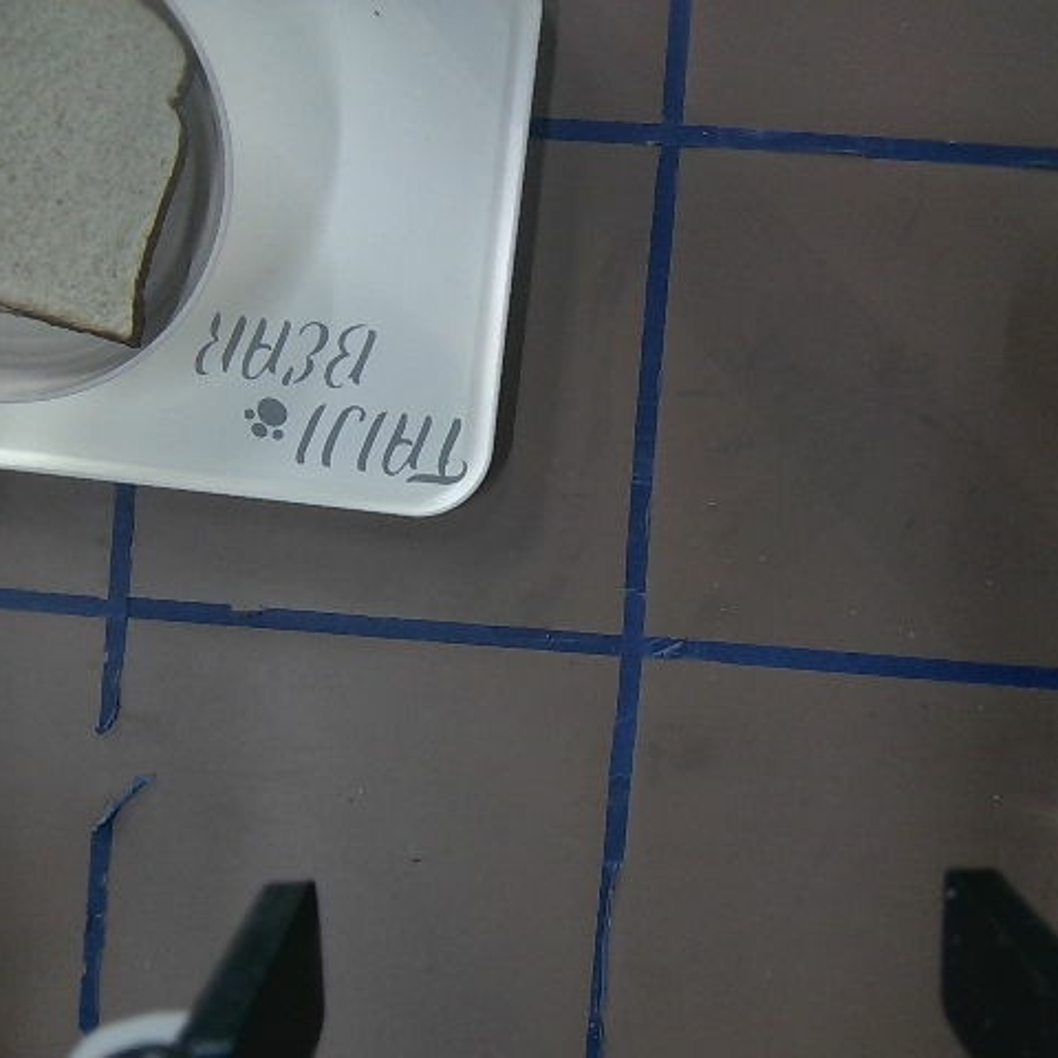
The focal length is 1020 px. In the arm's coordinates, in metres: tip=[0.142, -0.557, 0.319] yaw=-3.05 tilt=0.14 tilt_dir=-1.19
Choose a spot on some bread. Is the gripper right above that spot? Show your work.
Bread: pixel (31, 148)
Going straight down, the gripper lands at: (606, 683)
Gap right in the picture ≈ -0.231 m
Gap up in the picture ≈ 0.228 m
Picture right, in the arm's axes = (cos(yaw), sin(yaw)) = (cos(-3.05), sin(-3.05)) = (-0.996, -0.091)
Picture up, in the arm's axes = (-sin(yaw), cos(yaw)) = (0.091, -0.996)
Move = gap right · picture right + gap up · picture up = -0.231 · (-0.996, -0.091) + 0.228 · (0.091, -0.996) = (0.251, -0.206) m
Target = tip + move = (0.142, -0.557) + (0.251, -0.206) = (0.393, -0.763) m
Length of the move = √(0.251² + (-0.206)²) = 0.325 m
Lined up (within 0.02 m)? 0.325 ≥ 0.02, so no
